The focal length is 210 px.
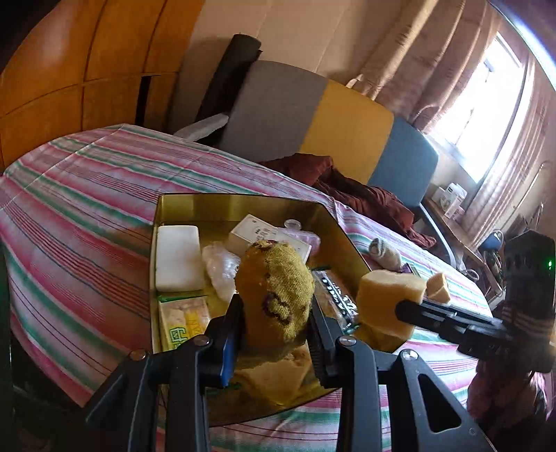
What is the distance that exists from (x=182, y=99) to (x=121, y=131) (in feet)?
2.77

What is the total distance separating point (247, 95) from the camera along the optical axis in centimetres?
83.3

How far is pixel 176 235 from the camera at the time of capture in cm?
25.7

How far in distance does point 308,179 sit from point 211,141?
62.1 cm

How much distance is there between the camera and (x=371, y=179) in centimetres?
96.9

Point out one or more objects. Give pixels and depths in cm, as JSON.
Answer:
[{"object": "gold tin tray", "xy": [181, 203], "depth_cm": 28.2}, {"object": "worn yellow-green scrub sponge", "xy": [276, 292], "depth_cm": 9.1}, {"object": "white soap bar", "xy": [179, 257], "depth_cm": 23.7}]

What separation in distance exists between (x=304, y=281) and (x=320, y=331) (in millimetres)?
26

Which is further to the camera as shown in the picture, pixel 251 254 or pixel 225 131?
pixel 225 131

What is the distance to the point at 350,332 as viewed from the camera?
0.24 m

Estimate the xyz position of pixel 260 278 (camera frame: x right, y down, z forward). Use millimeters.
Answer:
(-6, 16, 95)

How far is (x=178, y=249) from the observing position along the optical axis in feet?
0.80

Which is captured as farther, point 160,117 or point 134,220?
point 160,117

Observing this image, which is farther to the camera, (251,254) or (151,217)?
(151,217)

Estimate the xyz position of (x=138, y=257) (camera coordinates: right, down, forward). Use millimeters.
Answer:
(-175, 19, 236)

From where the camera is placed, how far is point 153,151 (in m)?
0.43

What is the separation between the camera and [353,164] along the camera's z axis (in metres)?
0.94

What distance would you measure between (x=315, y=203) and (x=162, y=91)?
1.17 meters

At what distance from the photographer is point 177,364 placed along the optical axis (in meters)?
0.06
